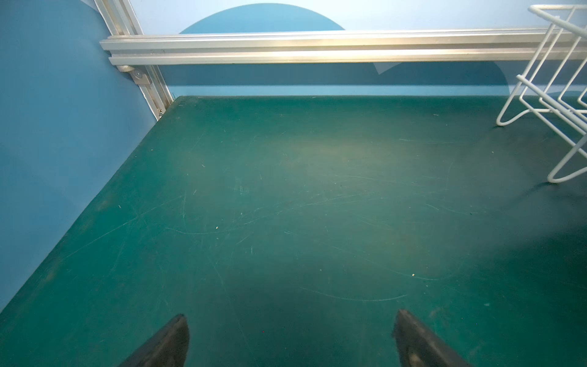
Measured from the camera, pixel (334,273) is 176 millimeters away.
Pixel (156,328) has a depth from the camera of 156 millimeters.
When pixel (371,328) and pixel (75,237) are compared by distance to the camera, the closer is pixel (371,328).
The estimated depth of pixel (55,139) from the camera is 259 millimeters.
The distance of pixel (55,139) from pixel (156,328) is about 274 millimeters.
